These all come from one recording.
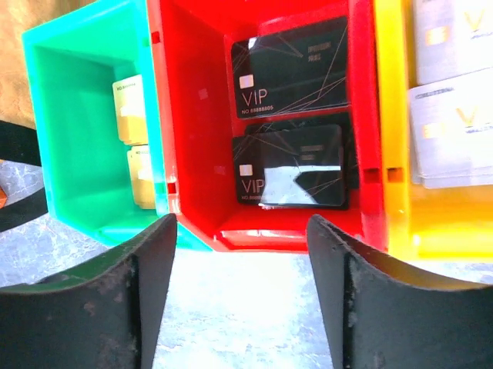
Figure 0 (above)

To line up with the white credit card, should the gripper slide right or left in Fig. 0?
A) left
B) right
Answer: B
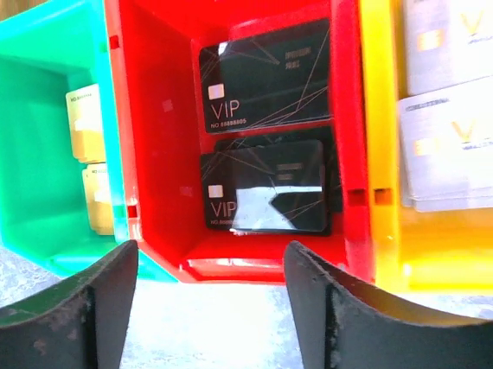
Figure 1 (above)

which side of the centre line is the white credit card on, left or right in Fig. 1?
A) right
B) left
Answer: A
